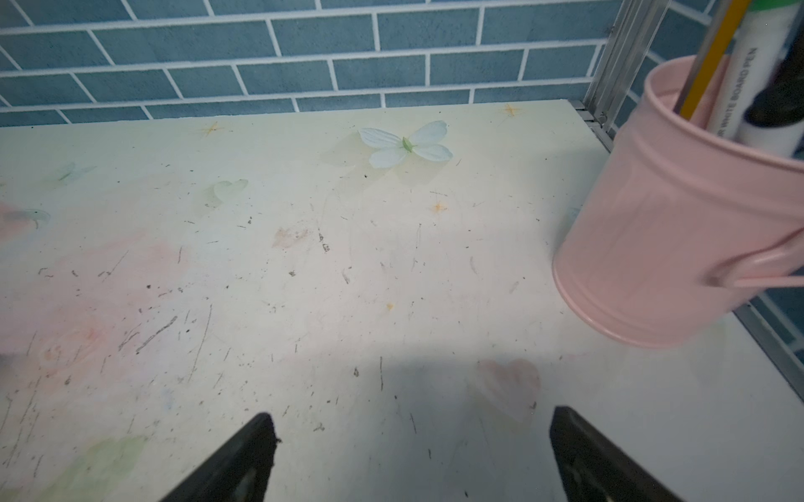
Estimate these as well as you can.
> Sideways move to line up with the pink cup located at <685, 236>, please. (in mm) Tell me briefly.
117 millimeters right, more or less.
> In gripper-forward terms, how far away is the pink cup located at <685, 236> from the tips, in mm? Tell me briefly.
49 millimeters more.
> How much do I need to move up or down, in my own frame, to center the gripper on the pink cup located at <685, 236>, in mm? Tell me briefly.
Nudge it 43 millimeters up.
